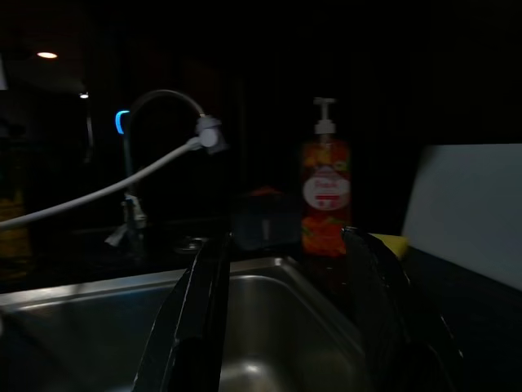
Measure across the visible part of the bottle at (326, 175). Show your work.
Real size ≈ 28.4 cm
Edges: (326, 98), (326, 256)
Apparent size = 256 - 98 = 158 px
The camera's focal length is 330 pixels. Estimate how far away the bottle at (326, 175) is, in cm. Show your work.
Distance from the camera = focal length * real size / apparent size = 330 * 28.4 / 158 = 59.3 cm
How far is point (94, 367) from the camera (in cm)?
57.3
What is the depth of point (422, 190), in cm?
63.5
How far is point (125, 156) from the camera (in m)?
0.60
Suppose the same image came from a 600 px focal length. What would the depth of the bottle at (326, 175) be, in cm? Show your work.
Distance from the camera = focal length * real size / apparent size = 600 * 28.4 / 158 = 107.8 cm
